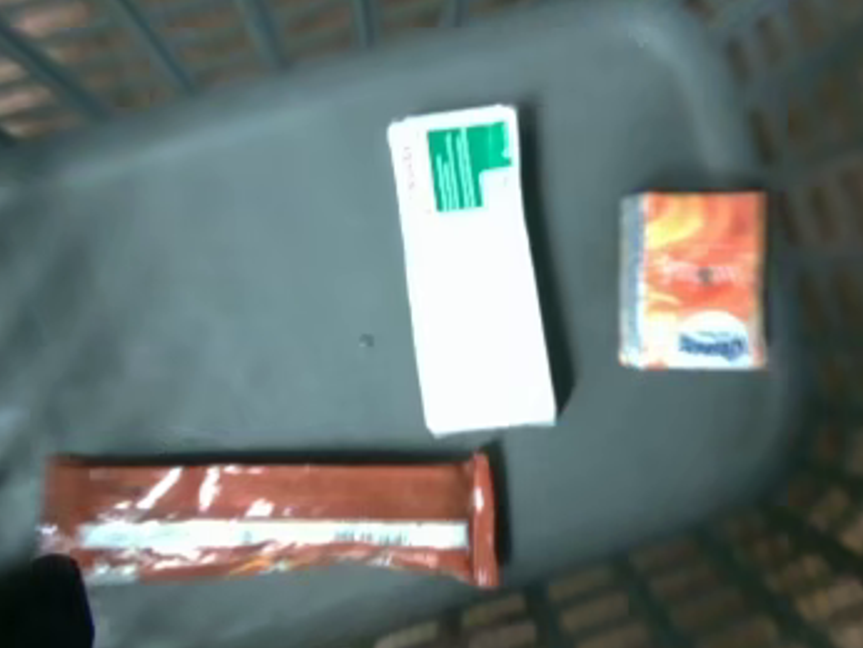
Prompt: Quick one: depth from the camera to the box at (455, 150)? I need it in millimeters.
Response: 319 mm.

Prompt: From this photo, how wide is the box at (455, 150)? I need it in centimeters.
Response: 4.8 cm.

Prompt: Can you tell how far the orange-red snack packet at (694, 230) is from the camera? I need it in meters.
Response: 0.323 m.

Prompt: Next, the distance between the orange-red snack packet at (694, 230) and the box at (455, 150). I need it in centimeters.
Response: 10.0 cm.

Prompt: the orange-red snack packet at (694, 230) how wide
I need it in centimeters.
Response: 5.6 cm.

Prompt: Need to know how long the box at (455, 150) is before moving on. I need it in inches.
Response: 4.9 in.

